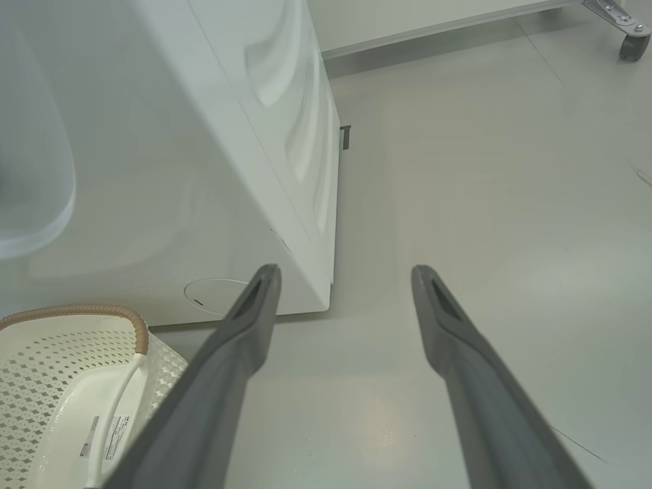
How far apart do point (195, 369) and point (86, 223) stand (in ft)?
1.004

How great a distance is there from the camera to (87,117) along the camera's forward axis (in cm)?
22.7

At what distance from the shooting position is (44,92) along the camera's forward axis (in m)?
0.217

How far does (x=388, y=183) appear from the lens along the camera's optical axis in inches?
25.18

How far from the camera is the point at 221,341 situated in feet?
0.268

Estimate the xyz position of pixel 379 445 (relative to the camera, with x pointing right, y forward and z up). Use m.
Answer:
(0.059, 0.347, -0.222)

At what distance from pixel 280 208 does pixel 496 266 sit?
1.037ft

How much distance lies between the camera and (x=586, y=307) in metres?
0.383

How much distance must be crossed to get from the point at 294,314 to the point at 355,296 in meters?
0.096

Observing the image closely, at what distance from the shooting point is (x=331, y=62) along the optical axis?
3.615ft

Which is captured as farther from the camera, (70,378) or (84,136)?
(70,378)

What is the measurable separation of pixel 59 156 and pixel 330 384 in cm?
35.9

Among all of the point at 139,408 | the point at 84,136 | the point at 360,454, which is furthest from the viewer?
the point at 360,454

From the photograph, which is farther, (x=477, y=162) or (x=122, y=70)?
(x=477, y=162)

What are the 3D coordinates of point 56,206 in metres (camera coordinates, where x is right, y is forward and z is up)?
(-0.254, 0.313, 0.036)

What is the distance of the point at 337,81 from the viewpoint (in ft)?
3.286

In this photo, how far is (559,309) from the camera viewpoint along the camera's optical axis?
0.392m

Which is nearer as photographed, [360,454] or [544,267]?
[360,454]

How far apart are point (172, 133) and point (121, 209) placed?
10.5 centimetres

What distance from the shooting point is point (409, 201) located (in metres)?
0.592

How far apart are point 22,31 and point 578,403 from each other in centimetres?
53.5

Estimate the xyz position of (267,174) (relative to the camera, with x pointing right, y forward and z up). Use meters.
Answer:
(-0.053, 0.306, 0.062)

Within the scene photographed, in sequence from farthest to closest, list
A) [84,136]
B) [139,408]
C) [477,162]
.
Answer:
[477,162] → [139,408] → [84,136]
